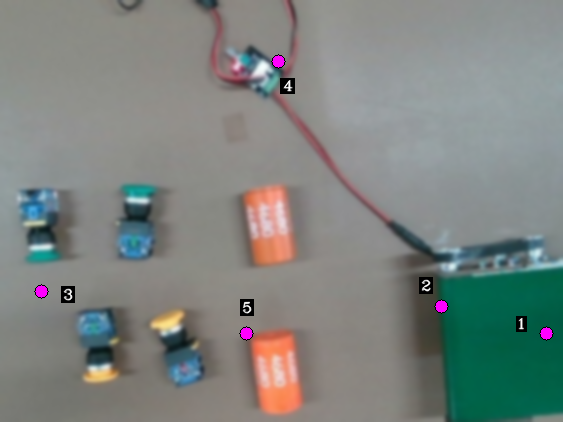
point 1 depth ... 52cm
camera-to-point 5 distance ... 57cm
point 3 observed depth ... 55cm
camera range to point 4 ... 57cm
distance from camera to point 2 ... 52cm
